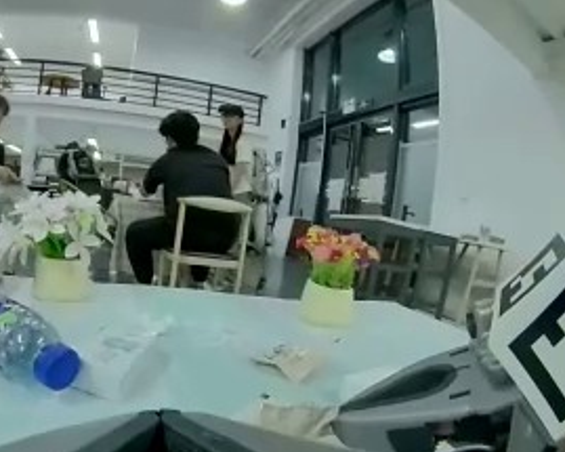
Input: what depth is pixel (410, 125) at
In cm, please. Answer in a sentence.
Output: The camera sees pixel (410, 125) at a depth of 462.7 cm.
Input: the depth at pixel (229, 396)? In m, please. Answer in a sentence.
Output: Looking through the camera, pixel (229, 396) is about 0.302 m away.
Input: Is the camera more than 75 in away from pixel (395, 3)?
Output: yes
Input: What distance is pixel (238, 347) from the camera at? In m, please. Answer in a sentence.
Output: From the viewpoint of this photo, pixel (238, 347) is 0.439 m away.
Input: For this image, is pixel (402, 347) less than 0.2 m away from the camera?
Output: no
